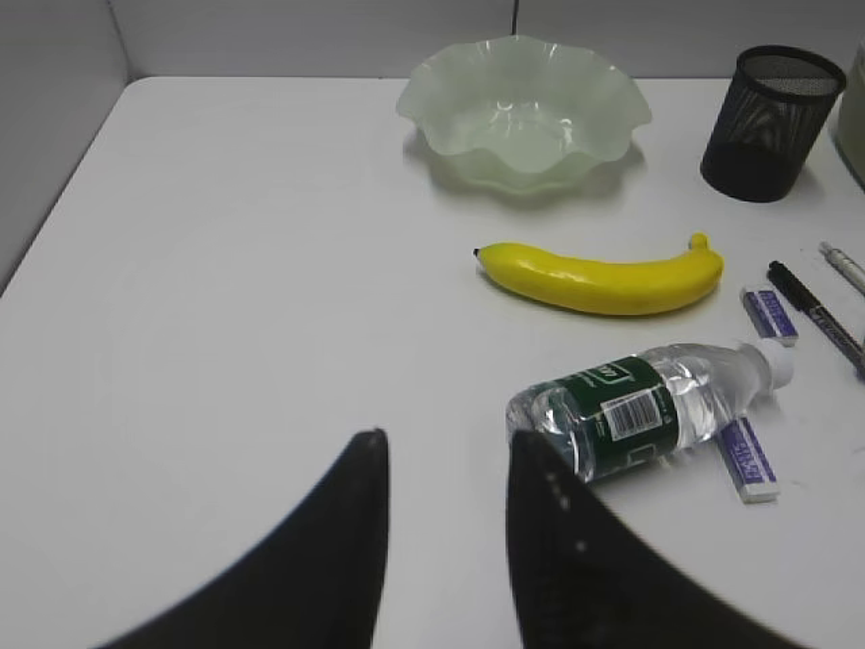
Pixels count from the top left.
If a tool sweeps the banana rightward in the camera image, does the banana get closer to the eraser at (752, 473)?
Yes.

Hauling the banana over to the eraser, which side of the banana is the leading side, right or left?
Right.

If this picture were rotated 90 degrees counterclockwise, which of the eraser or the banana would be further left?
The banana.

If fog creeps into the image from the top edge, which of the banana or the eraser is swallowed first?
The banana.

